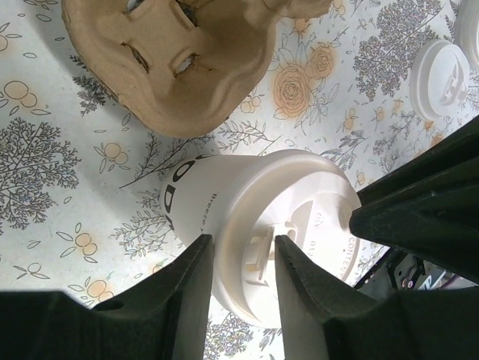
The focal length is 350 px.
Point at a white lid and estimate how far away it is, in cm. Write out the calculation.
Location: (440, 71)
Edge pixels: (439, 40), (439, 117)
Size in the image = 117 - 40 = 77 px
True size ≈ 8.3 cm
Distance from the camera = focal length * true size / size in the image = 350 * 8.3 / 77 = 37.7 cm
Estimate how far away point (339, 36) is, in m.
0.31
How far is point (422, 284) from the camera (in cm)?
47.1
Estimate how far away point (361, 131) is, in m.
0.35
